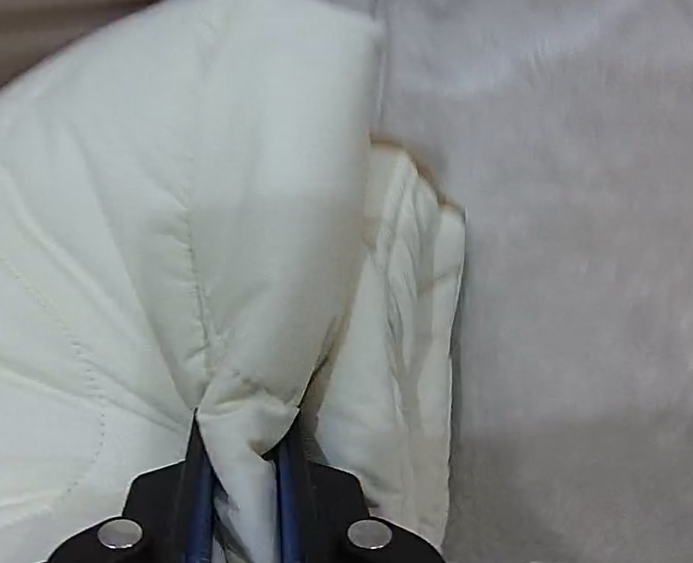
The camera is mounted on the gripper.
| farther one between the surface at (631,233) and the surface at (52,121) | surface at (631,233) |
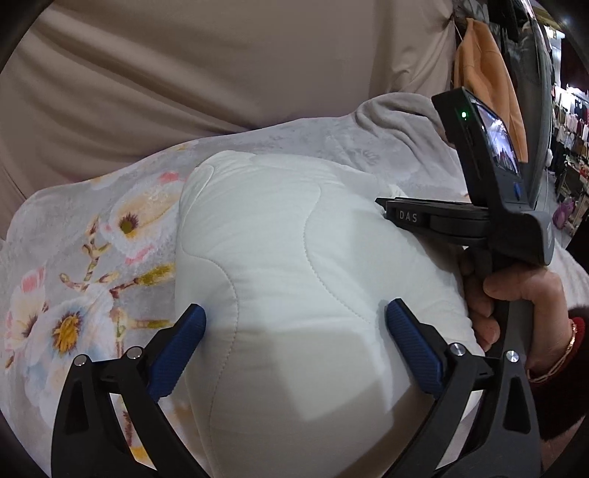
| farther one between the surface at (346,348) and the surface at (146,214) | surface at (146,214) |
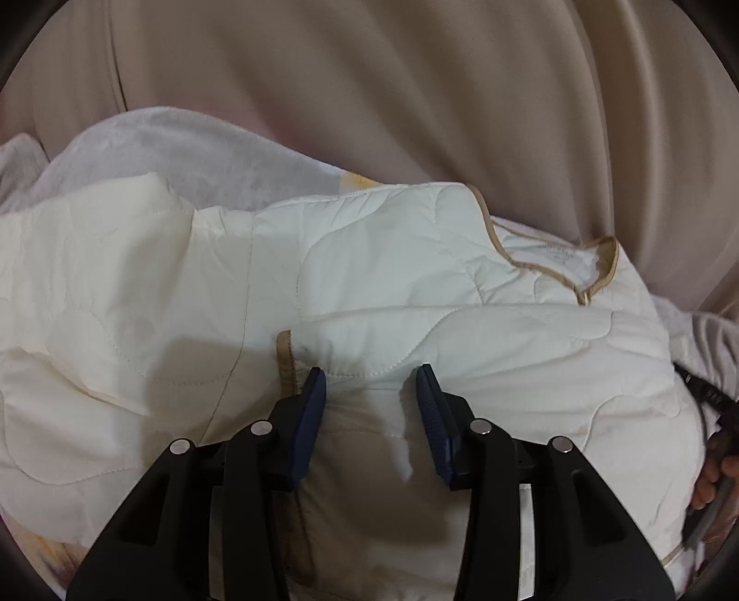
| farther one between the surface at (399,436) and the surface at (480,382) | surface at (480,382) |
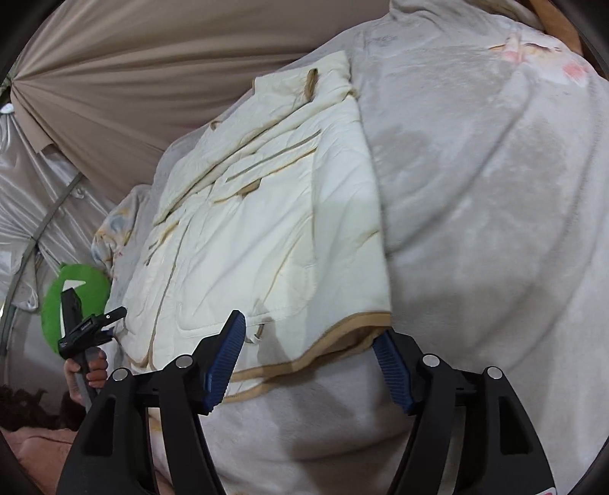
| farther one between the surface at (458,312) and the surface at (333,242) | surface at (333,242) |
